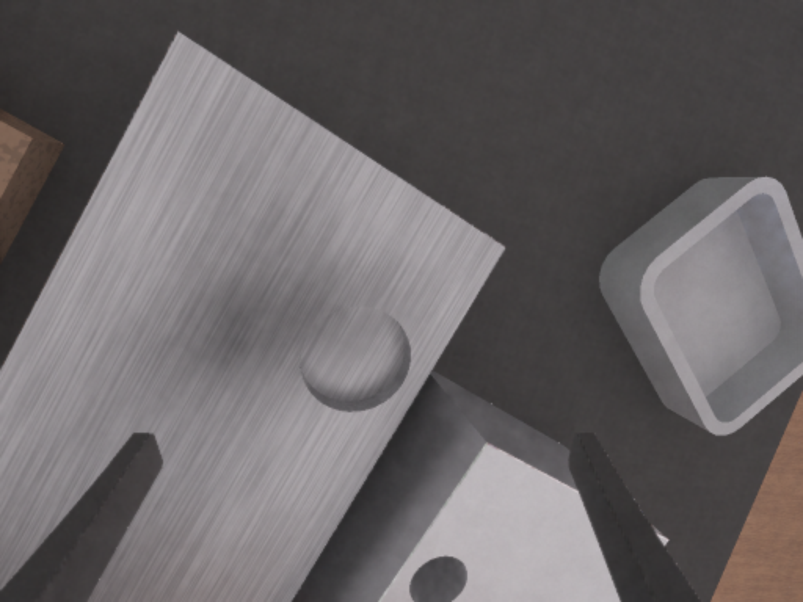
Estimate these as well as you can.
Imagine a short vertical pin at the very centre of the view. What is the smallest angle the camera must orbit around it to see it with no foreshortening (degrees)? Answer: ~70°
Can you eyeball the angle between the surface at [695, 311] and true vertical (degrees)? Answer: ~90°
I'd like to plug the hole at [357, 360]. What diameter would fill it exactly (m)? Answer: ~0.043 meters
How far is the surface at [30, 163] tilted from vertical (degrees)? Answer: ~0°
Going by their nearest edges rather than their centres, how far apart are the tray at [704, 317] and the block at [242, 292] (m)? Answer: ~0.081 meters
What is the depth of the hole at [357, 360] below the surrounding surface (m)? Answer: ~0.010 meters
